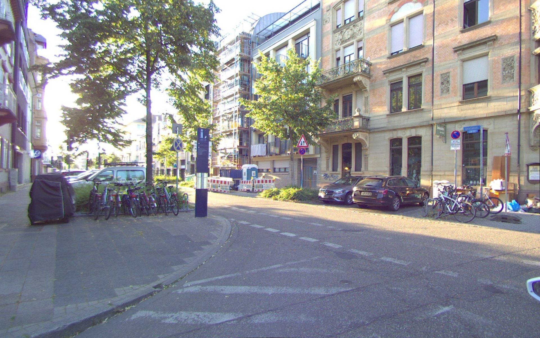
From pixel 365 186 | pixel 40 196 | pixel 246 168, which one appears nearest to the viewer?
pixel 40 196

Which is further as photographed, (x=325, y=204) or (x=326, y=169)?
(x=326, y=169)

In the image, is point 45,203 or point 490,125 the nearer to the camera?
point 45,203

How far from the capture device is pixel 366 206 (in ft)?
41.5

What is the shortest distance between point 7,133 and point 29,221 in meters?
16.1

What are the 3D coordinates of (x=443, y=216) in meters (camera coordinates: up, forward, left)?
(-1.59, 10.11, -6.26)

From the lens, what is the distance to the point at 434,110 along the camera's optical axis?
16215 mm

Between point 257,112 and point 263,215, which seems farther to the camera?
point 257,112

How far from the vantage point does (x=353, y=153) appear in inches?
825

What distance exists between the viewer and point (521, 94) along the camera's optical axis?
43.4ft

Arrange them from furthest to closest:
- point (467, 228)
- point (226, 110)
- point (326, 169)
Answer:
1. point (226, 110)
2. point (326, 169)
3. point (467, 228)

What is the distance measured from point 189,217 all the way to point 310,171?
17419 millimetres

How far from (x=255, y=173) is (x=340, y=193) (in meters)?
12.3

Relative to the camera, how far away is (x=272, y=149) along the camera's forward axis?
94.1 feet

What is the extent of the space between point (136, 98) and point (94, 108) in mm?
3857

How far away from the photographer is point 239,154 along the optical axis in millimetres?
31919

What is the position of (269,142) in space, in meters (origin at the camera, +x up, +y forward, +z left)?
(2.83, 28.46, 0.27)

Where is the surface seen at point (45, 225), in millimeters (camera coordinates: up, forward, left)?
(-1252, 6608, 5396)

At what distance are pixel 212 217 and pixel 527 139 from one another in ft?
48.8

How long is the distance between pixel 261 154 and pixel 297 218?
67.6ft

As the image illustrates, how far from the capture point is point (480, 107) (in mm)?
14438

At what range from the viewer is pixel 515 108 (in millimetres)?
13293

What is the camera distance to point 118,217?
26.7 ft
